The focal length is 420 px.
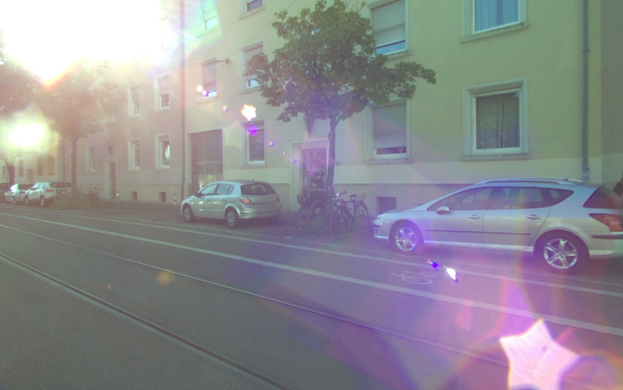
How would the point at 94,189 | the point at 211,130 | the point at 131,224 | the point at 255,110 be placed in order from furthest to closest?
1. the point at 94,189
2. the point at 211,130
3. the point at 255,110
4. the point at 131,224

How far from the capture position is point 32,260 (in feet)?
27.5

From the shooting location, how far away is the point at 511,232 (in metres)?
7.07

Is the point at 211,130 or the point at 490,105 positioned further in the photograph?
the point at 211,130

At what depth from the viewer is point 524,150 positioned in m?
10.4

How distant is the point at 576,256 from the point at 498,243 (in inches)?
46.0

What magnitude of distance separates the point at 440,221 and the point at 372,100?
4.98 metres

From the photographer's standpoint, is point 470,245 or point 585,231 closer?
point 585,231

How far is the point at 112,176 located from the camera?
90.6 ft

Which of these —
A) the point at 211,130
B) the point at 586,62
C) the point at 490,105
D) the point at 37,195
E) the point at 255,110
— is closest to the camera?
the point at 586,62

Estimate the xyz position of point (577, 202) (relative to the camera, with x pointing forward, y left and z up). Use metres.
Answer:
(6.64, -4.24, -0.11)

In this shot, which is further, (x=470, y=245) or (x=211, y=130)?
(x=211, y=130)

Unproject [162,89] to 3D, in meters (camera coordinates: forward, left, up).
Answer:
(22.80, 8.23, 5.65)

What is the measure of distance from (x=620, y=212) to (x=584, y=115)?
4012 millimetres

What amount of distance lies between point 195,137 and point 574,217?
17727 mm

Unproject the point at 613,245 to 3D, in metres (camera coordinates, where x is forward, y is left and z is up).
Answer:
(6.19, -4.47, -0.73)

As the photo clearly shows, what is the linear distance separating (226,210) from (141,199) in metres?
13.3

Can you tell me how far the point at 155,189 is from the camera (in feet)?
75.8

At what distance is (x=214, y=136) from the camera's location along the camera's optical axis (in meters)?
19.7

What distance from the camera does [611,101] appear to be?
9.12 m

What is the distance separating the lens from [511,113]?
36.4ft

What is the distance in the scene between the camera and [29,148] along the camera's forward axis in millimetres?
32854

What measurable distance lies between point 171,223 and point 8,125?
77.6 feet
